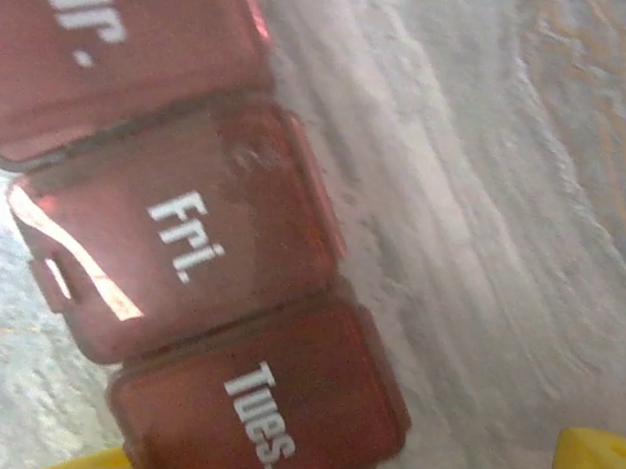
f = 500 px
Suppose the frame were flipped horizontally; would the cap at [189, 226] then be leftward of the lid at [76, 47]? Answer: yes
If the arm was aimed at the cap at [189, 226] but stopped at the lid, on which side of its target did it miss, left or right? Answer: left
